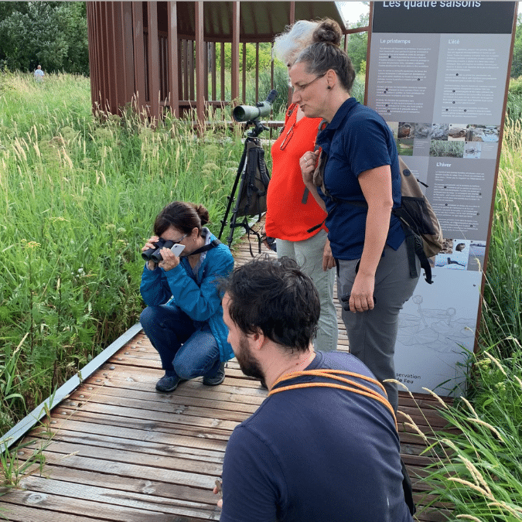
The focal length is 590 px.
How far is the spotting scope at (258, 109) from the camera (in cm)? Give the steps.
Opposite edges: (232, 115), (277, 94)
True size ≈ 37.3 cm
Size in pixels = √((277 - 232)² + (115 - 94)²) = 50 px
Depth = focal length · true size / size in pixels = 590 · 37.3 / 50 = 440.1 cm
